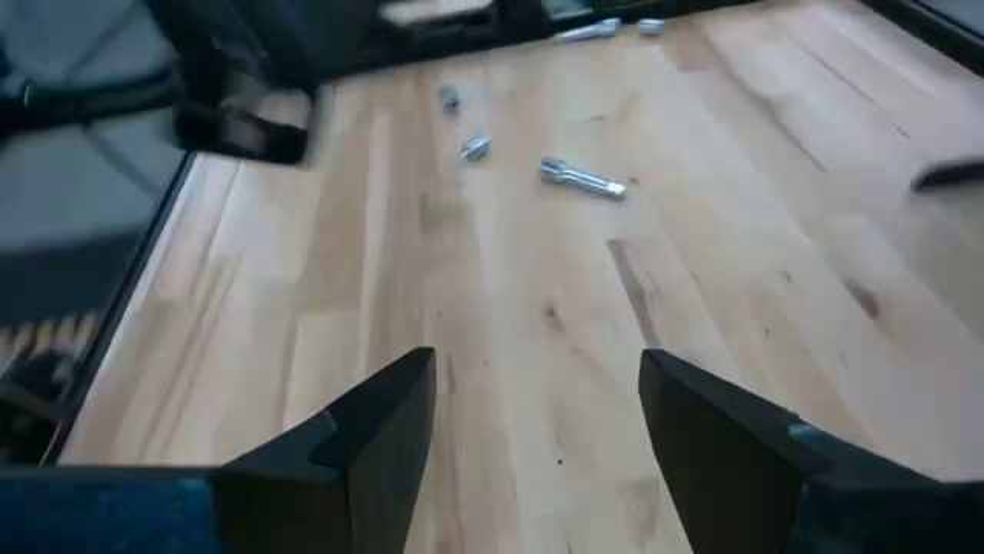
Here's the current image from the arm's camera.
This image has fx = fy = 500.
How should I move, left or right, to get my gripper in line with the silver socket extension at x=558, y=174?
Right
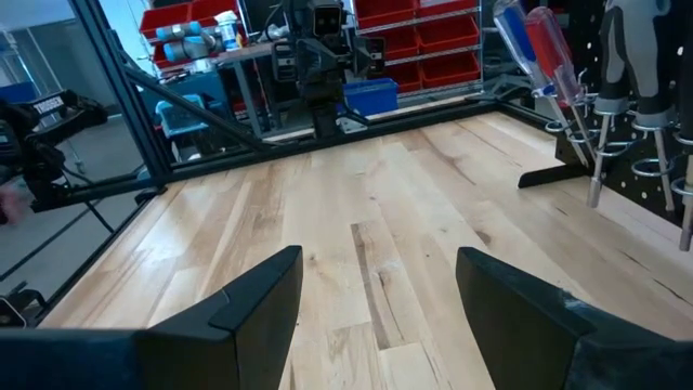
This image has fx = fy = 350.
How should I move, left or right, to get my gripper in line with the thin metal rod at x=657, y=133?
Right
